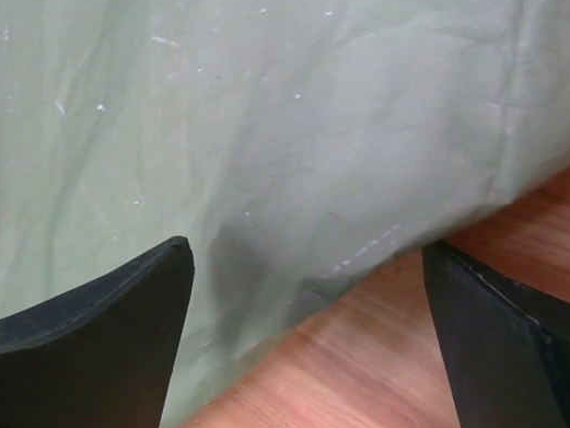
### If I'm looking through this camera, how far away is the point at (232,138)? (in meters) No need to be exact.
about 0.18 m

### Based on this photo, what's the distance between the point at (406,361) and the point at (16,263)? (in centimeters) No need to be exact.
about 21 cm

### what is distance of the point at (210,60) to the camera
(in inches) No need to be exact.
about 7 in

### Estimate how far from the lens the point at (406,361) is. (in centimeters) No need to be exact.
about 15 cm

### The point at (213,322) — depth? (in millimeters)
about 185 mm

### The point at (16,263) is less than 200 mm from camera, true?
nope

